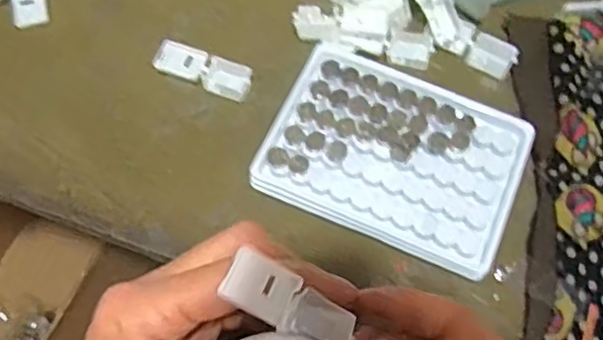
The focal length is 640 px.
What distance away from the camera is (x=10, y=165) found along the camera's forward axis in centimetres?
34.8

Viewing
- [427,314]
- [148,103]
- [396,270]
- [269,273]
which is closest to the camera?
[269,273]

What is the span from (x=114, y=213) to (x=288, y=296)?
5.74 inches

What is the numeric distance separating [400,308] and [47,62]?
0.25 m

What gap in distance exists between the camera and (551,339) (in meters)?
0.31

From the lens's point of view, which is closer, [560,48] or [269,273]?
[269,273]

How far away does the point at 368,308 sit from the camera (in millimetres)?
248

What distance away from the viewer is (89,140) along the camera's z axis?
1.175 feet

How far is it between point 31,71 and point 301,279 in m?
0.23

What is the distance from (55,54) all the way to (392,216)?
219mm

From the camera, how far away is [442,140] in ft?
1.15

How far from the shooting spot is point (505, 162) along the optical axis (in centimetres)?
34.9

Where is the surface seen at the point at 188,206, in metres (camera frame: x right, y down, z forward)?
(-0.061, 0.020, 0.347)

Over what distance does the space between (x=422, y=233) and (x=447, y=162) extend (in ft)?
0.15

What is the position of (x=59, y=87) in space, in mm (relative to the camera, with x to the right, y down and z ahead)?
(-139, -47, 370)

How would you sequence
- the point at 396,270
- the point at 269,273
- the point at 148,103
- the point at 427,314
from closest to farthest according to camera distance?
1. the point at 269,273
2. the point at 427,314
3. the point at 396,270
4. the point at 148,103

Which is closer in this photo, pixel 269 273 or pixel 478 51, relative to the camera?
pixel 269 273

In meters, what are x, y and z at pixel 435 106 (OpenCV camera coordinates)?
(0.074, -0.035, 0.356)

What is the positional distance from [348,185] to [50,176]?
0.530 ft

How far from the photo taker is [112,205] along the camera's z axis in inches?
13.55

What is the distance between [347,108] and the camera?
1.161 ft

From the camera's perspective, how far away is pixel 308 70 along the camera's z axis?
365mm

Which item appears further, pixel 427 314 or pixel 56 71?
pixel 56 71
